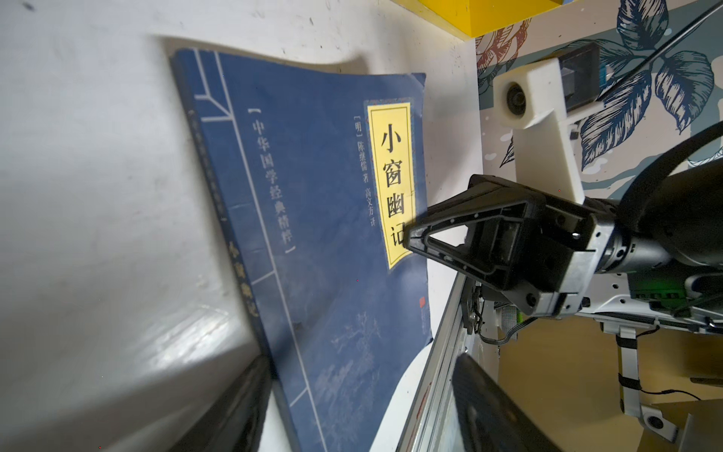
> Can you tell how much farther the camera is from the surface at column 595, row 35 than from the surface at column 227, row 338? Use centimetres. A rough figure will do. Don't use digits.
Forty-one centimetres.
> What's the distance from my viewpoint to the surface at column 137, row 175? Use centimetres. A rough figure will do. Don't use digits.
Six centimetres.
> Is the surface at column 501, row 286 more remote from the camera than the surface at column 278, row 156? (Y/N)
Y.
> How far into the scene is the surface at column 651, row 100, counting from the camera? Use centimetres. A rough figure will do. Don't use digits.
Forty-eight centimetres.
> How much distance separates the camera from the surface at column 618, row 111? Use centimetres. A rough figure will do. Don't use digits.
Fifty-one centimetres.
